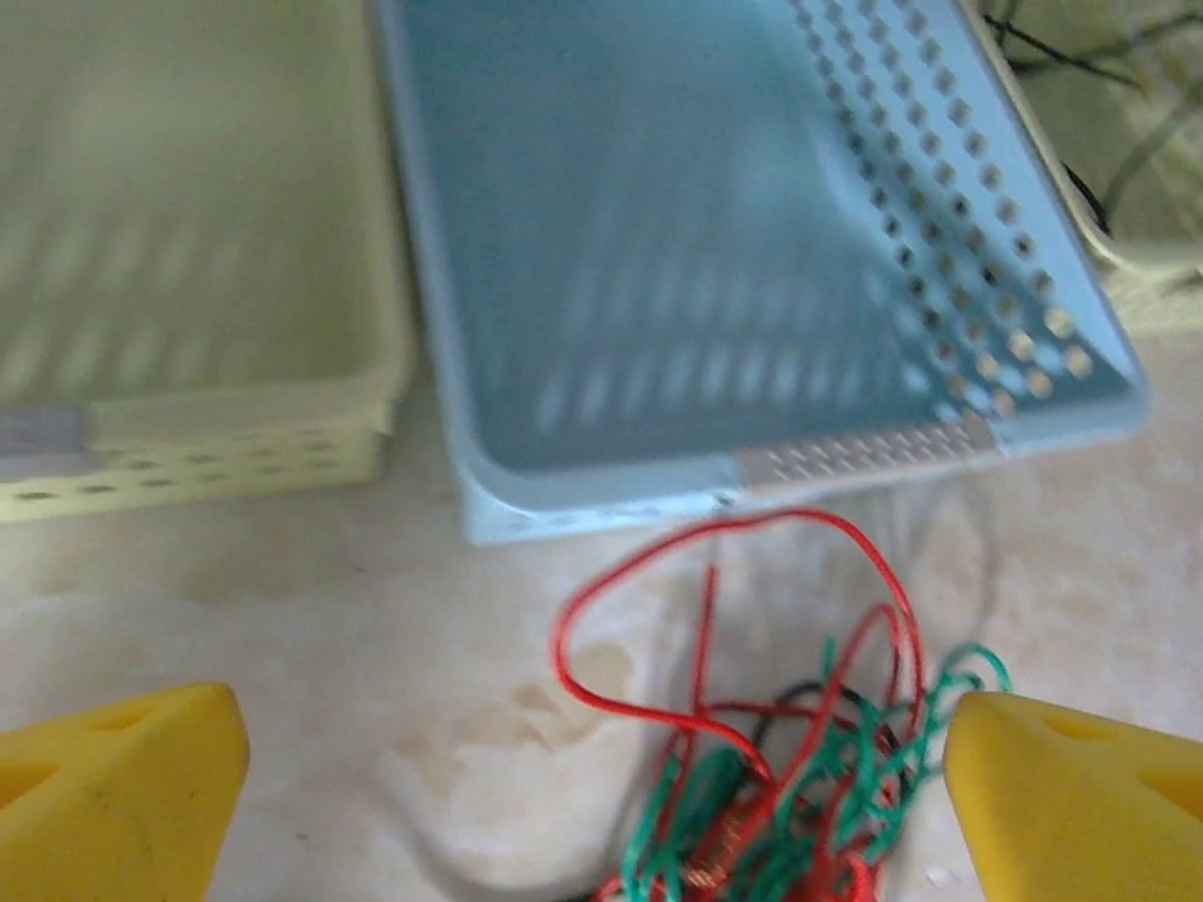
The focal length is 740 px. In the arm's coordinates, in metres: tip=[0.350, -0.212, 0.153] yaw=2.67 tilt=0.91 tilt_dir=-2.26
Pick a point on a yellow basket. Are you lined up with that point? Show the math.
Yellow basket: pixel (207, 333)
Where the gripper would land if it went straight down: (465, 762)
Offset right in the picture ≈ -0.094 m
Offset up in the picture ≈ 0.128 m
Picture right, in the arm's axes = (cos(yaw), sin(yaw)) = (cos(2.67), sin(2.67)) = (-0.891, 0.454)
Picture up, in the arm's axes = (-sin(yaw), cos(yaw)) = (-0.454, -0.891)
Move = offset right × picture right + offset up × picture up = -0.094 × (-0.891, 0.454) + 0.128 × (-0.454, -0.891) = (0.026, -0.157) m
Goal = tip + move = (0.350, -0.212) + (0.026, -0.157) = (0.376, -0.369) m
Length of the move = √(0.026² + (-0.157)²) = 0.159 m
Lined up (within 0.02 m)? 0.159 ≥ 0.02, so no
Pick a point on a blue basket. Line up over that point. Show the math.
Blue basket: pixel (749, 245)
Where the gripper would land if it went straight down: (465, 762)
Offset right in the picture ≈ 0.103 m
Offset up in the picture ≈ 0.202 m
Picture right, in the arm's axes = (cos(yaw), sin(yaw)) = (cos(2.67), sin(2.67)) = (-0.891, 0.454)
Picture up, in the arm's axes = (-sin(yaw), cos(yaw)) = (-0.454, -0.891)
Move = offset right × picture right + offset up × picture up = 0.103 × (-0.891, 0.454) + 0.202 × (-0.454, -0.891) = (-0.183, -0.133) m
Goal = tip + move = (0.350, -0.212) + (-0.183, -0.133) = (0.167, -0.345) m
Length of the move = √((-0.183)² + (-0.133)²) = 0.226 m
Already lined up (within 0.02 m)? 0.226 ≥ 0.02, so no
